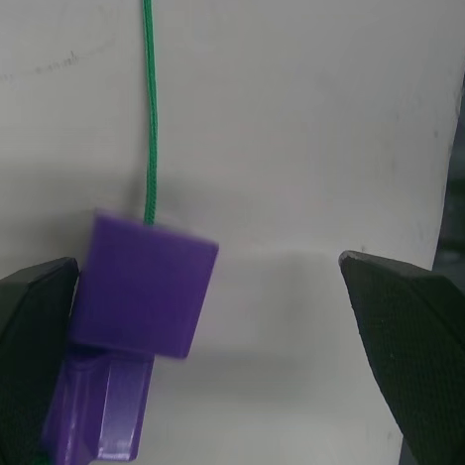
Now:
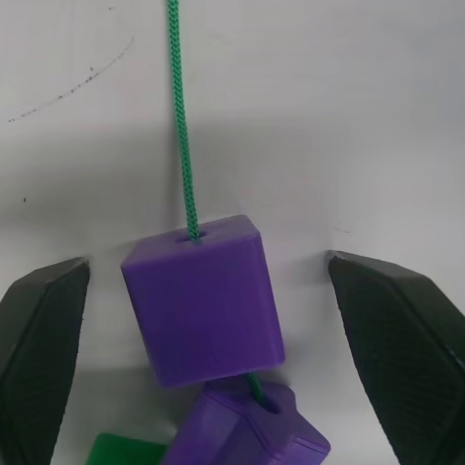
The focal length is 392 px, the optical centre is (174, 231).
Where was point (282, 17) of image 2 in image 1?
[240, 52]
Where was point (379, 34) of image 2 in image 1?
[314, 86]
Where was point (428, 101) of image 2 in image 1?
[345, 149]
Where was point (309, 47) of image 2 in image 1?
[258, 82]
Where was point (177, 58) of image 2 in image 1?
[149, 62]
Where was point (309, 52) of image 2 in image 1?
[258, 86]
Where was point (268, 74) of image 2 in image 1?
[221, 95]
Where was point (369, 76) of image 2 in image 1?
[302, 118]
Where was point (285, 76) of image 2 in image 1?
[234, 100]
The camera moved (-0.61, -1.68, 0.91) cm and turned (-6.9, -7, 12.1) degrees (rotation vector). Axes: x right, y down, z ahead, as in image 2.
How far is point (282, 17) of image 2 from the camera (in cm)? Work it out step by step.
In image 1: (240, 52)
Lens distortion: small
With the camera's turn undone = (240, 52) rotated by (6.9, 7, -12.1) degrees = (248, -30)
Parallax in y = -30 - 17 = -47 px
Pixels from centre = -30 - 231 = -261 px
Depth = (focal length * move down - pixels from centre * move ahead) / parallax = (392 * (-1.68) - (-261) * 0.91) / (-47) = (-658.56 - (-237.51)) / (-47) = -421.05 / (-47) = 9.0 cm
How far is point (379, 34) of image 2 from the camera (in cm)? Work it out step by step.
In image 1: (314, 86)
Lens distortion: small
With the camera's turn undone = (314, 86) rotated by (6.9, 7, -12.1) degrees = (337, -14)
Parallax in y = -14 - 34 = -48 px
Pixels from centre = -14 - 231 = -245 px
Depth = (focal length * move down - pixels from centre * move ahead) / parallax = (392 * (-1.68) - (-245) * 0.91) / (-48) = (-658.56 - (-222.95)) / (-48) = -435.61 / (-48) = 9.1 cm
